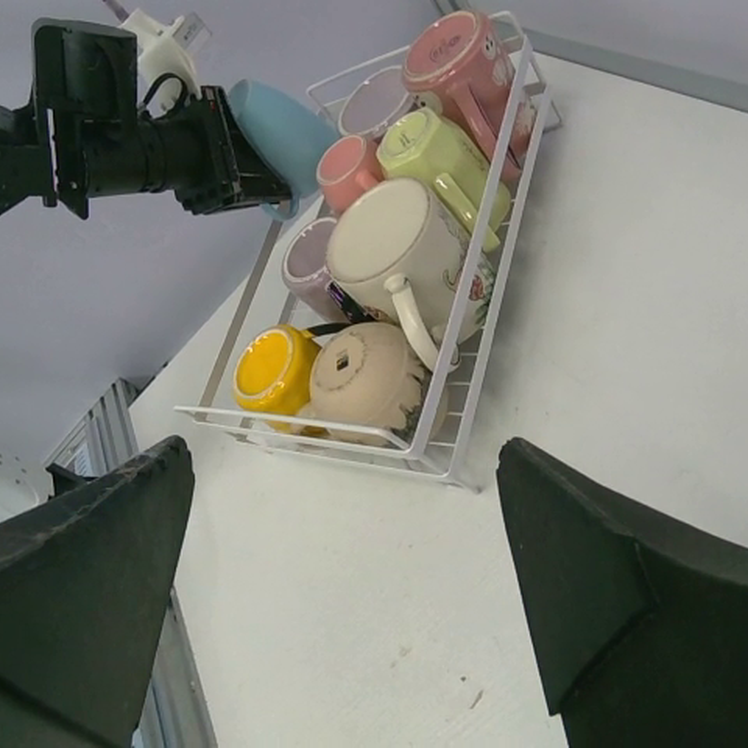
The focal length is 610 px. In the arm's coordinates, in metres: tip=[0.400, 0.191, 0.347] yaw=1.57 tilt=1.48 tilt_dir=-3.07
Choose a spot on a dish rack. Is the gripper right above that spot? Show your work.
Dish rack: pixel (466, 421)
Spot straight below the gripper: (655, 640)
Error right in the picture ≈ -0.088 m
Error up in the picture ≈ 0.161 m
Picture right, in the arm's axes = (cos(yaw), sin(yaw)) = (cos(1.57), sin(1.57)) = (0.001, 1.000)
Picture up, in the arm's axes = (-sin(yaw), cos(yaw)) = (-1.000, 0.001)
Move = error right · picture right + error up · picture up = -0.088 · (0.001, 1.000) + 0.161 · (-1.000, 0.001) = (-0.161, -0.088) m
Target = tip + move = (0.400, 0.191) + (-0.161, -0.088) = (0.239, 0.103) m
Length of the move = √((-0.161)² + (-0.088)²) = 0.183 m
Lined up (within 0.02 m)? 0.183 ≥ 0.02, so no
